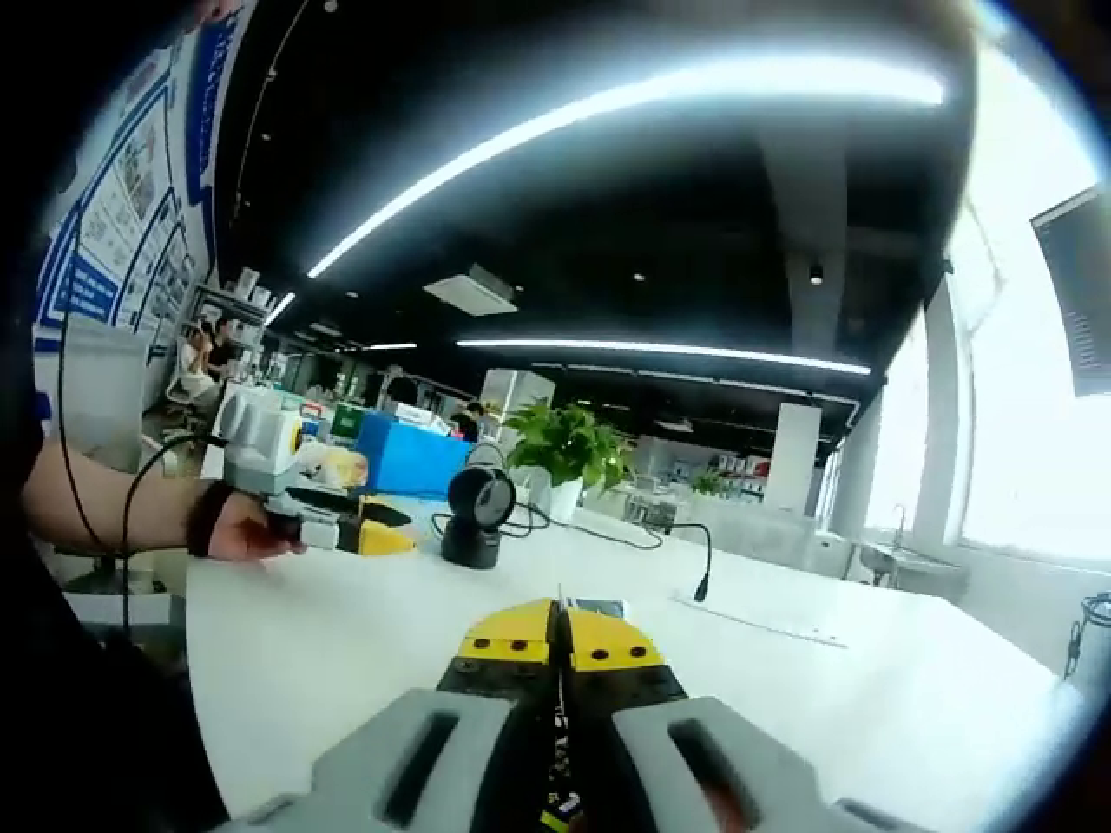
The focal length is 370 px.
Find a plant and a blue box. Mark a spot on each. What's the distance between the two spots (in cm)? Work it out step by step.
Plant: at (565, 441), depth ≈ 93.7 cm
Blue box: at (410, 460), depth ≈ 70.0 cm
Offset in the image plane ≈ 31.4 cm
Depth offset = 93.7 - 70.0 = 23.7 cm
Total distance = sqrt(offset in the image plane^2 + depth offset^2) = sqrt(31.4^2 + 23.7^2) = 39.3 cm
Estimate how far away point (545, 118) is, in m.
1.433
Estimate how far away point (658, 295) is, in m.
3.466
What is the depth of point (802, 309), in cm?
280.6
